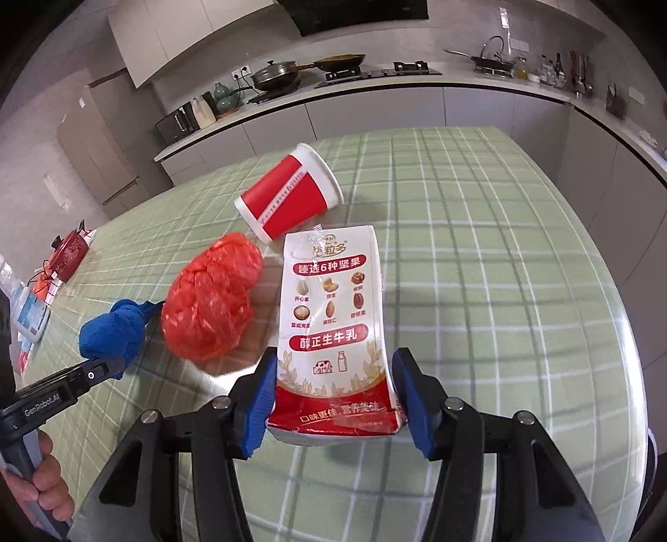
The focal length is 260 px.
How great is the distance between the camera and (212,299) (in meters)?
0.159

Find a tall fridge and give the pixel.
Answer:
[97, 146]

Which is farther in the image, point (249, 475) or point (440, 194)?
point (440, 194)

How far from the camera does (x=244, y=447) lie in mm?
61

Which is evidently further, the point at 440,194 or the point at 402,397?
the point at 440,194

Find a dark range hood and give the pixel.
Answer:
[354,15]

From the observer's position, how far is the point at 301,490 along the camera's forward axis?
106 mm

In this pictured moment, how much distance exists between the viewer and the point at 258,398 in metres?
0.079

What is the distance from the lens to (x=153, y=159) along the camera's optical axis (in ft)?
5.176

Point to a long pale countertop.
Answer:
(458,76)

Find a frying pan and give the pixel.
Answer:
(337, 61)

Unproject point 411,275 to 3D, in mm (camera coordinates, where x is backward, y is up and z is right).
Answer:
(-174, 8, 53)

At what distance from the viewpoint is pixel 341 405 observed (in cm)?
8.9

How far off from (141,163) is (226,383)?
2.277 metres

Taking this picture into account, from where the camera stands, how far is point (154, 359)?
0.187 meters

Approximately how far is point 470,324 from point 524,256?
0.079 metres

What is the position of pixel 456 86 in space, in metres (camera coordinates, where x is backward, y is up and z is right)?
(-0.925, 1.060, 0.638)

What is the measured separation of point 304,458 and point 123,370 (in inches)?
6.44

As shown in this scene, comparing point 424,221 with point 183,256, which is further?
point 183,256

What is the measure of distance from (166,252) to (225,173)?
19.6 cm

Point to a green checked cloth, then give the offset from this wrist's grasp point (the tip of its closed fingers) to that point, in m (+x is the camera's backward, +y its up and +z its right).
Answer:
(500, 249), offset (-0.038, 0.065, 0.126)

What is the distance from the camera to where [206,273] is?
167mm

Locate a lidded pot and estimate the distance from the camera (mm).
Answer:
(274, 74), 1183 mm
